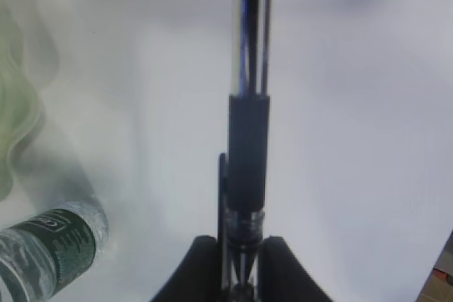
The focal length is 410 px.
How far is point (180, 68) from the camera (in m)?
0.33
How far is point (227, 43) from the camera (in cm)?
32.1
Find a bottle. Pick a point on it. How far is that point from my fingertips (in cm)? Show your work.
Where the fingertips would meet: at (239, 266), depth ≈ 12.0 cm
Bottle: at (18, 266), depth ≈ 26.2 cm
Forward = object depth - fingertip depth = 26.2 - 12.0 = 14.2 cm
Right of the fingertips ≈ -13.7 cm
Down from the fingertips ≈ 3.6 cm
Straight-line distance = √(forward² + right² + down²) = √(14.2² + (-13.7)² + 3.6²) = 20.1 cm
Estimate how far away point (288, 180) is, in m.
0.33
